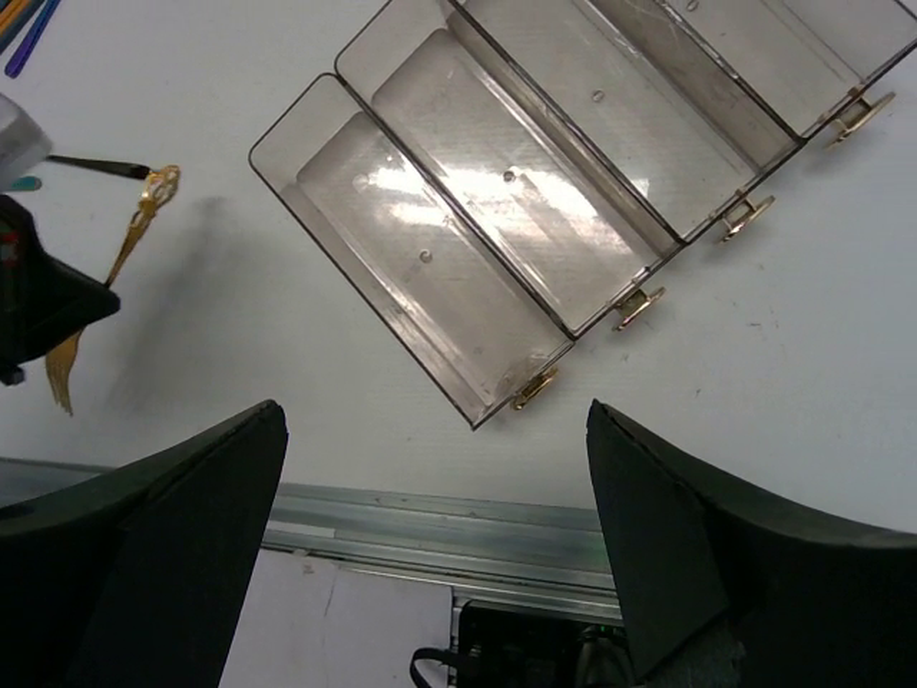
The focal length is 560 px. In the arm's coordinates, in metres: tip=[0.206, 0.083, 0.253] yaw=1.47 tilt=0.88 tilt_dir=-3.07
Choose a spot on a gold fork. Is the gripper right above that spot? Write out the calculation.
Gold fork: at (161, 187)
Spot straight below the gripper: (522, 368)
Offset right in the image ≈ -0.262 m
Offset up in the image ≈ 0.130 m
Image right, in the arm's axes = (cos(yaw), sin(yaw)) = (cos(1.47), sin(1.47)) = (0.101, 0.995)
Image up, in the arm's axes = (-sin(yaw), cos(yaw)) = (-0.995, 0.101)
Move = offset right * image right + offset up * image up = -0.262 * (0.101, 0.995) + 0.130 * (-0.995, 0.101) = (-0.156, -0.248) m
New position = tip + move = (0.206, 0.083) + (-0.156, -0.248) = (0.050, -0.165) m
Length of the move = sqrt((-0.156)^2 + (-0.248)^2) = 0.293 m
Lined up (within 0.02 m)? 0.293 >= 0.02, so no
